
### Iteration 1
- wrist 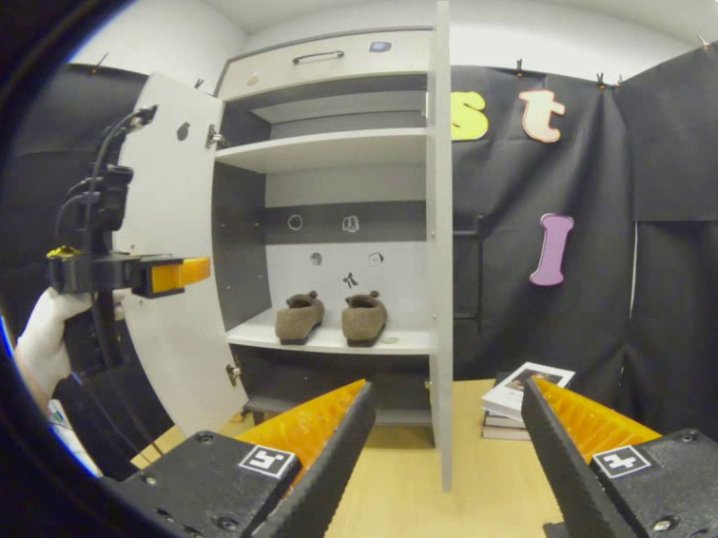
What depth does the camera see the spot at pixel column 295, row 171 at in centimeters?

85.0cm

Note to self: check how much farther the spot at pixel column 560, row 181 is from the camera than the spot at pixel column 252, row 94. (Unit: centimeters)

37.6cm

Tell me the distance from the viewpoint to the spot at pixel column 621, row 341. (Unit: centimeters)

86.0cm


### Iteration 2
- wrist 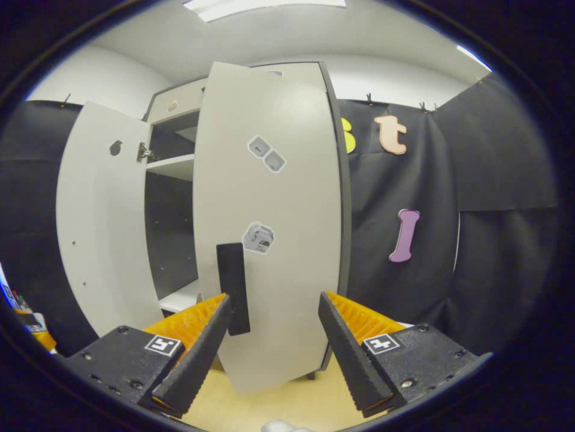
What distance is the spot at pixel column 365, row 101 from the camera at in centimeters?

90.6cm

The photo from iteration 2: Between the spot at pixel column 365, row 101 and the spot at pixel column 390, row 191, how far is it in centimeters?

64.7cm

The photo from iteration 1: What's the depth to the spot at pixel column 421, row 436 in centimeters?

64.3cm

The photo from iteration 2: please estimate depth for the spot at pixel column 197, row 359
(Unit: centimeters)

6.1cm

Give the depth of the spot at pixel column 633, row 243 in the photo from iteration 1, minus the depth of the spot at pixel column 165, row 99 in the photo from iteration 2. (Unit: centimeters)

42.8cm

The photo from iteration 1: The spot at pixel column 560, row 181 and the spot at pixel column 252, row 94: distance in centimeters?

106.0cm

